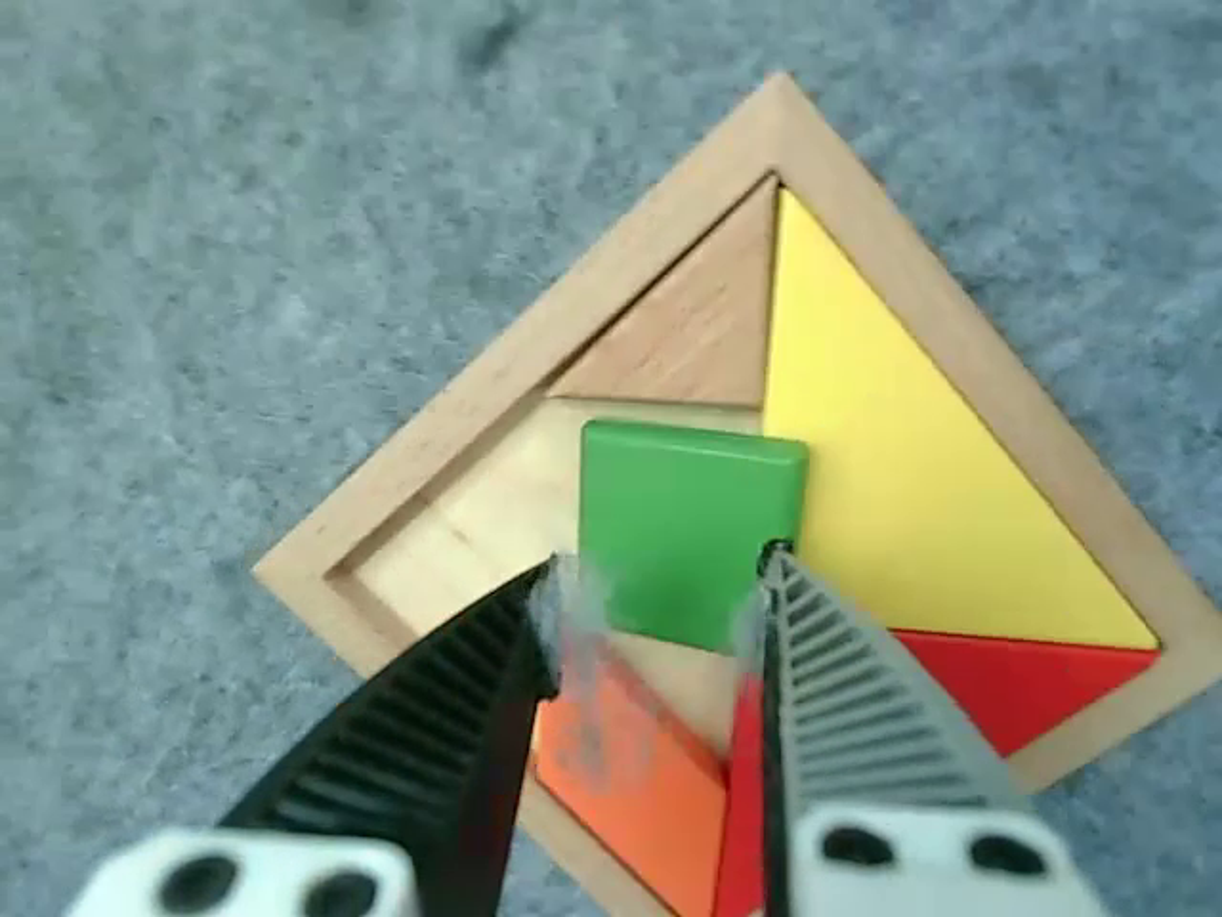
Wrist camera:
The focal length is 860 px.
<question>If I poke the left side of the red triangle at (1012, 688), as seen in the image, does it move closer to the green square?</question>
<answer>No.</answer>
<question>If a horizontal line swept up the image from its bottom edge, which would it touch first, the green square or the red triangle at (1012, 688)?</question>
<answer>The red triangle.</answer>
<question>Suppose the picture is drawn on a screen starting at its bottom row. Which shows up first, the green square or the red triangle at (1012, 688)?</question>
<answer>The red triangle.</answer>
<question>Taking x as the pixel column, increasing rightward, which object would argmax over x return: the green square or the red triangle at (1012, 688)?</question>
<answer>The red triangle.</answer>
